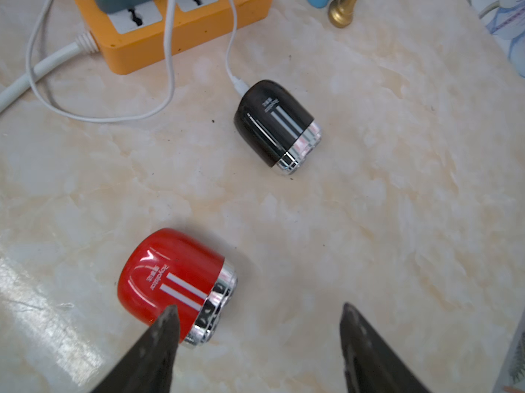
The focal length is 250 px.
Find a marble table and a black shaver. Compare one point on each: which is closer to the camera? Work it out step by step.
Marble table: at (412, 200), depth ≈ 26.5 cm
Black shaver: at (272, 123), depth ≈ 19.5 cm
Depths: 19.5 < 26.5
Closer to the camera: black shaver
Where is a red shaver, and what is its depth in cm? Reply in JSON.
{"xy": [174, 279], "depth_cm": 15.4}
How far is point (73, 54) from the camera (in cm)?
18.5
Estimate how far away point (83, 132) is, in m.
0.183
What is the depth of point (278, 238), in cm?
21.3
